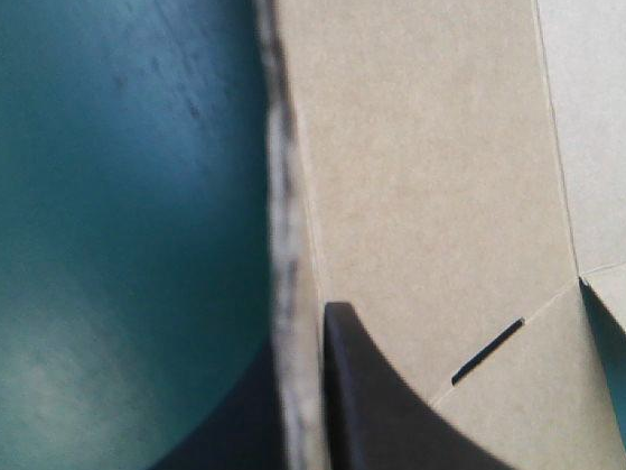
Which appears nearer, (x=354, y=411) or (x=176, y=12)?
(x=354, y=411)

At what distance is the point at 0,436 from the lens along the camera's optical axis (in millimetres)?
265

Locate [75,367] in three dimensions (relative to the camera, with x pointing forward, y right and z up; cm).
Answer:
(26.6, -11.1, -6.2)

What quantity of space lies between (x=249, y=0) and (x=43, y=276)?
0.163 meters

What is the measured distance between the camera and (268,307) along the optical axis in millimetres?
276

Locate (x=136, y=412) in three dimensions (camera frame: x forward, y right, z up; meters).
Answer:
(0.272, -0.084, -0.084)

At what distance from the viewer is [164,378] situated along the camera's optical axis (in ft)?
0.896

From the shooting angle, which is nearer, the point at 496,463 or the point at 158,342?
the point at 496,463

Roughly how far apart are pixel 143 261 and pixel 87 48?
0.103 m

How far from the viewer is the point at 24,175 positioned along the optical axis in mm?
255

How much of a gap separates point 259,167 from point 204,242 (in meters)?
0.045

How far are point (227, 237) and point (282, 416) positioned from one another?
0.198m

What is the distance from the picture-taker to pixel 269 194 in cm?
27.0

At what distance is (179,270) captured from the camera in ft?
0.881

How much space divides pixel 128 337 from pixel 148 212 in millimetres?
60

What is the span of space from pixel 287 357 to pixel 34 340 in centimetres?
21.2

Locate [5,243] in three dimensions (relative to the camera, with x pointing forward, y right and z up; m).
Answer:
(0.258, -0.142, -0.004)

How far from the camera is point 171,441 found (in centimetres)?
27.5

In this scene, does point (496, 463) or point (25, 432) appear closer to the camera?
point (496, 463)

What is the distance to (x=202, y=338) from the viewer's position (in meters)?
0.273

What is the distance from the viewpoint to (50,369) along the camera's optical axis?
265 millimetres
